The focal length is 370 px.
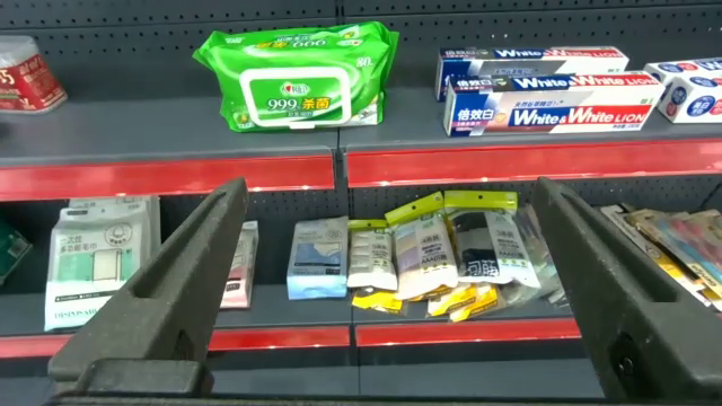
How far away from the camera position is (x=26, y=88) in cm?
48.4

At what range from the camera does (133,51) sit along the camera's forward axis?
637 millimetres

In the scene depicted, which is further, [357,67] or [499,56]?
[499,56]

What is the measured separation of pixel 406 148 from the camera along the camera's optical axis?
421mm

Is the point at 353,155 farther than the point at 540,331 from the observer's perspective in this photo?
No

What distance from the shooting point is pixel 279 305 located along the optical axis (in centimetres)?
76.1

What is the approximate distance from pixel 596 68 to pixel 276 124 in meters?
0.40

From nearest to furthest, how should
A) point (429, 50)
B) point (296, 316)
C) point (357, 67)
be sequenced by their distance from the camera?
point (357, 67) → point (429, 50) → point (296, 316)

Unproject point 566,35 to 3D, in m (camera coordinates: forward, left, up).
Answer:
(0.634, -0.361, 0.289)

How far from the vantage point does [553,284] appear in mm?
709

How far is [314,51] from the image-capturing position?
383 millimetres

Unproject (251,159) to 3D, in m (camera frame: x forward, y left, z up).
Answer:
(0.424, 0.121, 0.050)

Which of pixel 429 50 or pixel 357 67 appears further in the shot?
pixel 429 50

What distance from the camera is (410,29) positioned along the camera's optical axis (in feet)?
2.05

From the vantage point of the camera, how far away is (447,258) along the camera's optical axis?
72.6 centimetres

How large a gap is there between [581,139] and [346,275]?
0.50 meters

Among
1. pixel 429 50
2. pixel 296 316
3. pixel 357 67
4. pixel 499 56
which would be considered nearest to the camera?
pixel 357 67

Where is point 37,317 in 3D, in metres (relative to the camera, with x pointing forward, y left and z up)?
(0.748, 0.639, -0.228)

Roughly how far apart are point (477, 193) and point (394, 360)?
50.6cm

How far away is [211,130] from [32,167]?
7.98 inches

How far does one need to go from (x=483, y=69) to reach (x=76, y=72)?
63.6 centimetres

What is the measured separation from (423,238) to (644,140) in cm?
43.6

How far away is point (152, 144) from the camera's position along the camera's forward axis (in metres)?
0.44
